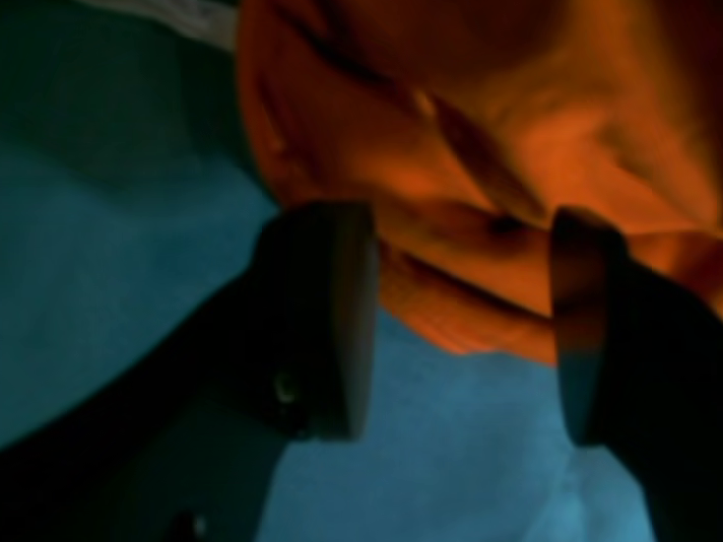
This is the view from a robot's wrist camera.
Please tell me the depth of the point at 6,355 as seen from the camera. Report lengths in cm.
12.8 centimeters

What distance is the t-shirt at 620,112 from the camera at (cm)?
11.4 centimeters

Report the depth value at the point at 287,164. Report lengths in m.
0.126 meters

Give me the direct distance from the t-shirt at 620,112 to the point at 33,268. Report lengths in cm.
12.7 centimeters

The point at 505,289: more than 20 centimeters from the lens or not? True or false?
False

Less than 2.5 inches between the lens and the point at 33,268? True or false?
False

